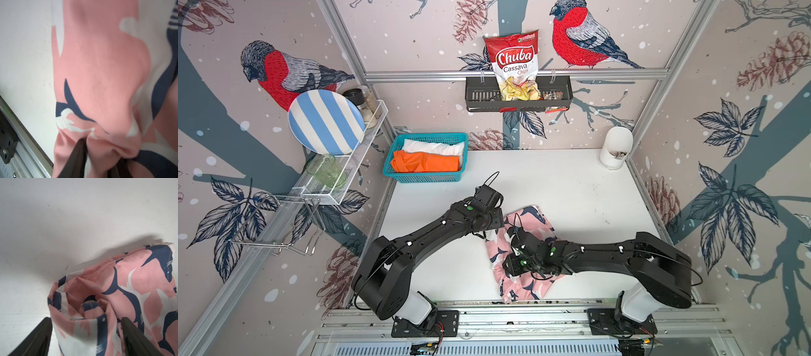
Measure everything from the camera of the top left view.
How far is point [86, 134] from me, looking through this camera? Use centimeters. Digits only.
8.6
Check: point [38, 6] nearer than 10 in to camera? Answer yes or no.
Yes.
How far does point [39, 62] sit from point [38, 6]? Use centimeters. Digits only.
8.9
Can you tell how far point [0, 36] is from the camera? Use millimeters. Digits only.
253
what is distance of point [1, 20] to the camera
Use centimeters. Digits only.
24.8
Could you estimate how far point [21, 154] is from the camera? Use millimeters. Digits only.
212
